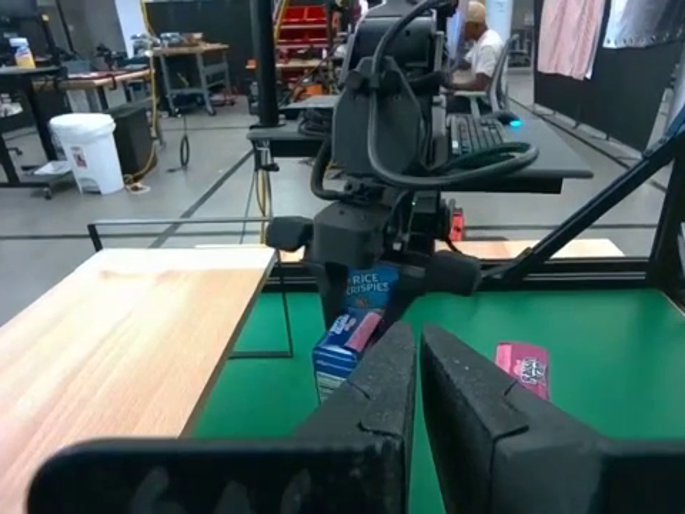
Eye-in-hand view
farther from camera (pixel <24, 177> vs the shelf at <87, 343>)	pixel <24, 177>
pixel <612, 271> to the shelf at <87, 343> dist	2.2 feet
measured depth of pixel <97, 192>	12.3 feet
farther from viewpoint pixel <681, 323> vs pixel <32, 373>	pixel <681, 323>
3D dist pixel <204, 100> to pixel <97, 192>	6.9 feet
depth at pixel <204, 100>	17.6 feet
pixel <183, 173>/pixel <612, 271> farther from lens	pixel <183, 173>
